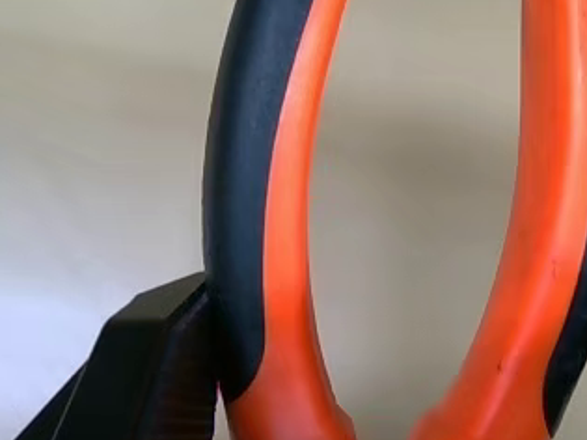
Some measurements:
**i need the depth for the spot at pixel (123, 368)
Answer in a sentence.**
The distance between the lens and the spot at pixel (123, 368) is 7.2 cm.

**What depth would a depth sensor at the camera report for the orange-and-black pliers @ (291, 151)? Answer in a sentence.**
The orange-and-black pliers @ (291, 151) has a depth from the camera of 8.1 cm.

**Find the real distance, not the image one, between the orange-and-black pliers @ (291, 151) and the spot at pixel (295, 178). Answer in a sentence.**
Taking depth into account, the orange-and-black pliers @ (291, 151) and the spot at pixel (295, 178) are 0.3 cm apart.

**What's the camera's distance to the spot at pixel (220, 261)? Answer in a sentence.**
From the lens, the spot at pixel (220, 261) is about 8.2 cm away.

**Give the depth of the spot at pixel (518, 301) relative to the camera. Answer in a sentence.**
From the lens, the spot at pixel (518, 301) is about 8.1 cm away.

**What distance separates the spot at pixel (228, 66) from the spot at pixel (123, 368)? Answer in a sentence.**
In the real scene, the spot at pixel (228, 66) and the spot at pixel (123, 368) are separated by 3.4 cm, point to point.

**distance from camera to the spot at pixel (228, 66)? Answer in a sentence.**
From the viewpoint of this photo, the spot at pixel (228, 66) is 8.2 cm away.

